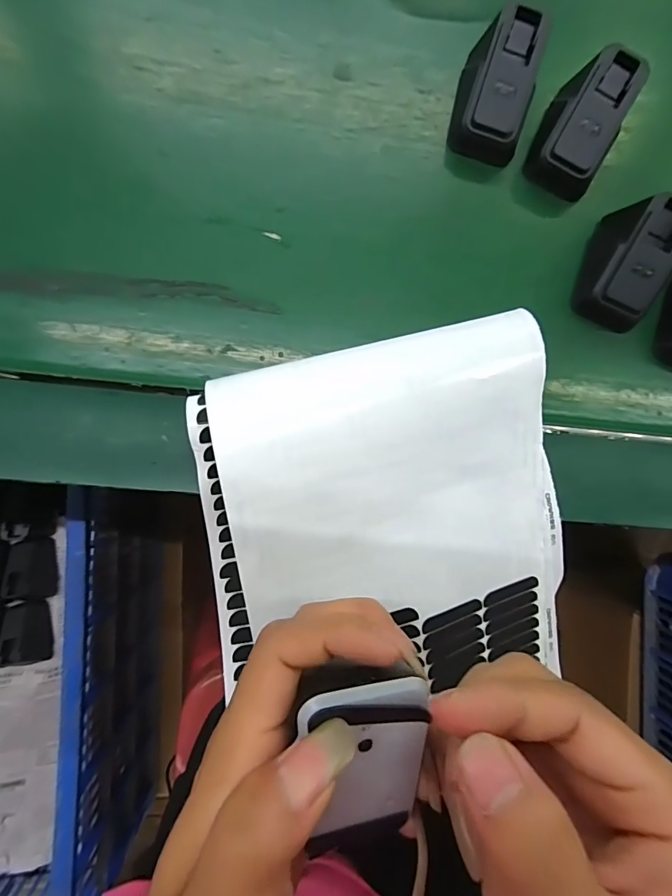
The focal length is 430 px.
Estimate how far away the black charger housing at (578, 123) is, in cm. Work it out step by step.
Opposite edges: (622, 45), (544, 189)
True size ≈ 9.7 cm
Size in pixels = √((622 − 544)² + (189 − 45)²) = 164 px
Depth = focal length × true size / size in pixels = 430 × 9.7 / 164 = 25.4 cm
